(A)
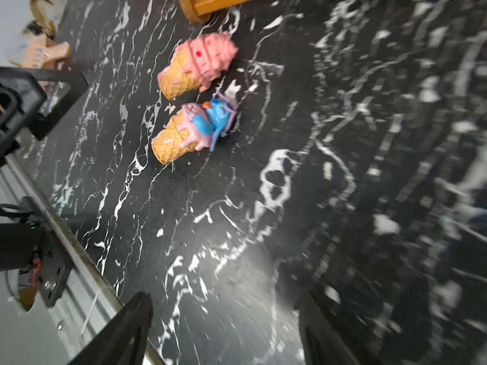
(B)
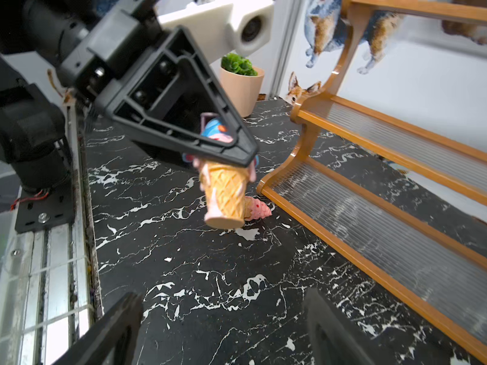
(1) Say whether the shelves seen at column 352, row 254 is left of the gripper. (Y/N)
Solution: N
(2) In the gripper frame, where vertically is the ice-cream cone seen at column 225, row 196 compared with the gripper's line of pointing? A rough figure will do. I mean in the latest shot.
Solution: 0.03 metres up
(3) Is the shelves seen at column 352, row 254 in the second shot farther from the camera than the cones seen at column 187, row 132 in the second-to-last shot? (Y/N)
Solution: Y
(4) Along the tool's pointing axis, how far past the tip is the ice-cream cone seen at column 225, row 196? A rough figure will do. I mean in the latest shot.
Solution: roughly 0.03 metres
